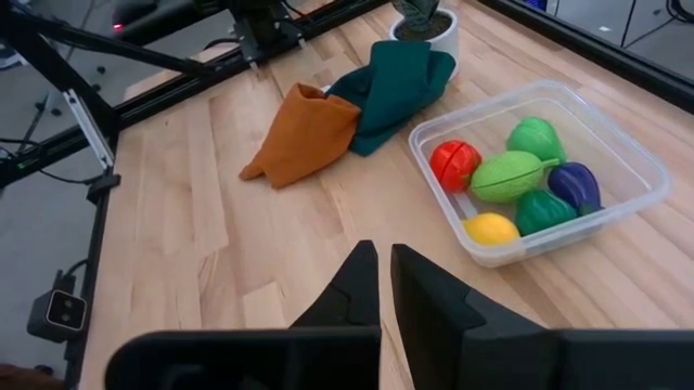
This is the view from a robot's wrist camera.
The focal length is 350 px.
> What's the as-the-crow-flies distance from the produce at (510, 172) to the point at (442, 258)?
~4.2 inches
> Estimate the distance between the camera and the produce at (510, 172).
It's about 13.4 inches away.
> How far is the point at (435, 64) from where the picture was taken?
It's 17.3 inches away.
